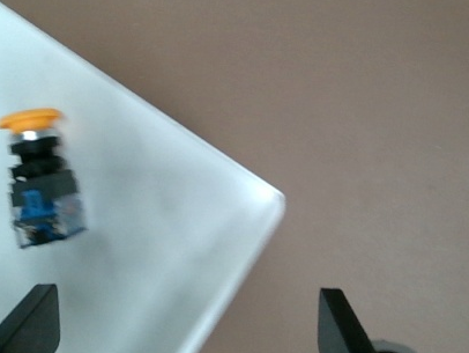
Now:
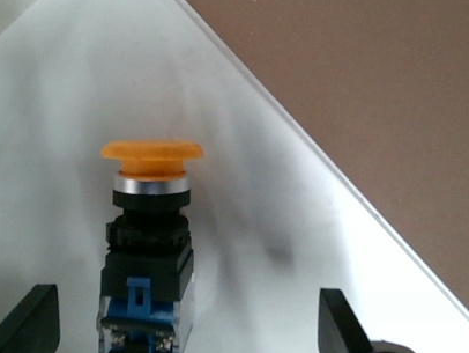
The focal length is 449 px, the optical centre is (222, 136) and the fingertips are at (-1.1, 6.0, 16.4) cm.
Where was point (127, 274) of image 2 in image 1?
[24, 190]
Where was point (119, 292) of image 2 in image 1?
[22, 203]
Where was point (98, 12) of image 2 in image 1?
out of view
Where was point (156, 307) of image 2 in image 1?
[46, 205]
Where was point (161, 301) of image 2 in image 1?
[47, 201]
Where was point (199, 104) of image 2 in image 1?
[62, 90]
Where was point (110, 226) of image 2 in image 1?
[11, 168]
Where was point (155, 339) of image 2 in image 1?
[49, 225]
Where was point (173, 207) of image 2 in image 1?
[47, 147]
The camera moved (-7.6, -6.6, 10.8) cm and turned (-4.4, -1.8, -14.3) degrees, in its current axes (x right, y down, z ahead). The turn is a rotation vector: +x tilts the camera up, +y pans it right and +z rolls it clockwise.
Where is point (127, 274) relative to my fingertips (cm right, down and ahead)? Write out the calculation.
In image 1: (24, 190)
Lens distortion: small
Without the rotation = (24, 190) rotated by (4.4, 1.8, 14.3) degrees = (38, 107)
Disparity in y = 107 - 274 = -167 px
Pixels from centre = 107 - 136 = -29 px
Depth = (focal length · move down - pixels from centre · move ahead) / disparity = (449 · (-6.6) - (-29) · 10.8) / (-167) = (-2963.4 - (-313.2)) / (-167) = -2650.2 / (-167) = 15.9 cm
Right of the camera = (x - centre x) · depth / focal length = (127 - 222) · 15.9 / 449 = -3.4 cm
Down from the camera = (y - centre y) · depth / focal length = (274 - 136) · 15.9 / 449 = 4.9 cm
Offset = (right, down, depth) - fingertips = (-3.4, 4.9, 15.9) - (-1.1, 6.0, 16.4) = (-2.3, -1.1, -0.5) cm
Between the fingers? maybe
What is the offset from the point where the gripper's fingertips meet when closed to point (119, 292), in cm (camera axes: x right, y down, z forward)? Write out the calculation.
In image 1: (22, 203)
Lens distortion: small
Without the rotation = (22, 203) rotated by (4.4, 1.8, 14.3) degrees = (33, 119)
Disparity in y = 119 - 292 = -173 px
Pixels from centre = 119 - 136 = -17 px
Depth = (focal length · move down - pixels from centre · move ahead) / disparity = (449 · (-6.6) - (-17) · 10.8) / (-173) = (-2963.4 - (-183.6)) / (-173) = -2779.8 / (-173) = 16.1 cm
Right of the camera = (x - centre x) · depth / focal length = (119 - 222) · 16.1 / 449 = -3.7 cm
Down from the camera = (y - centre y) · depth / focal length = (292 - 136) · 16.1 / 449 = 5.6 cm
Offset = (right, down, depth) - fingertips = (-3.7, 5.6, 16.1) - (-1.1, 6.0, 16.4) = (-2.6, -0.4, -0.3) cm
Between the fingers? maybe
